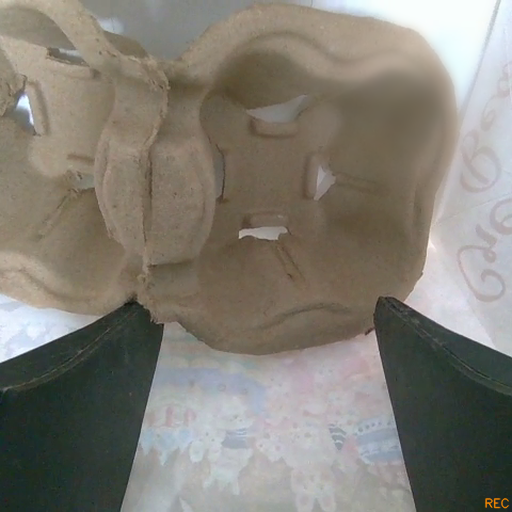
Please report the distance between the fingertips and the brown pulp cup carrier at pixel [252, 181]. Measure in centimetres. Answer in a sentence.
From the end effector fingertips to the brown pulp cup carrier at pixel [252, 181] it is 5cm.
